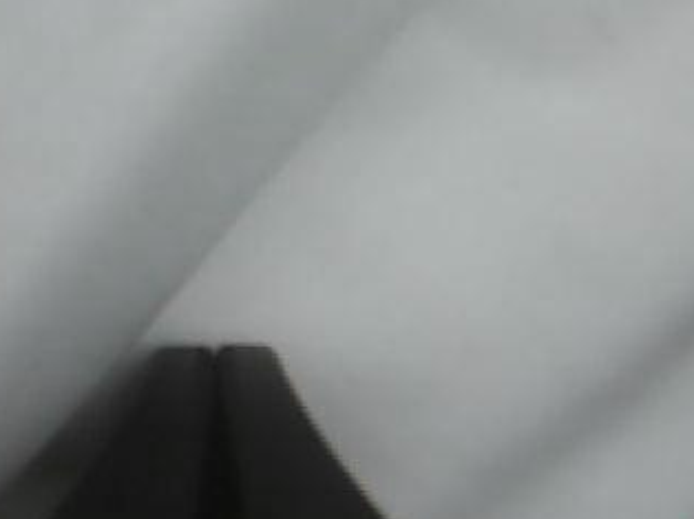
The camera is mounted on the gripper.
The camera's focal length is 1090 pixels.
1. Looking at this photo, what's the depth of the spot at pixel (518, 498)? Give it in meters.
0.148 m
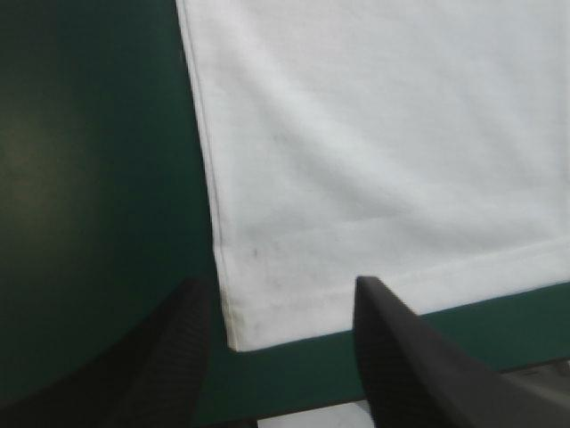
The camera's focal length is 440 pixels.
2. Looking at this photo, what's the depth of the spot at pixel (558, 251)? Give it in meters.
0.225 m
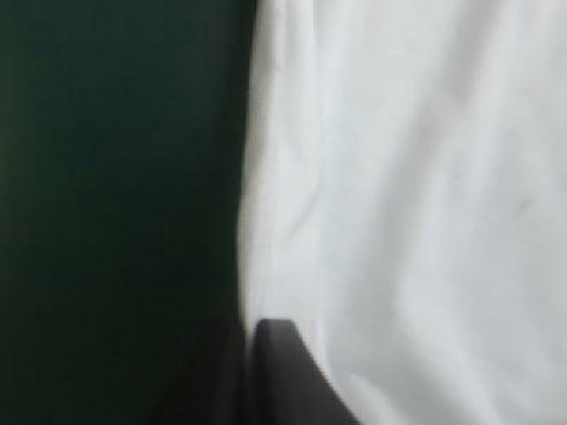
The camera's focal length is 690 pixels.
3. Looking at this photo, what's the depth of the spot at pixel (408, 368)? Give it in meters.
0.210 m
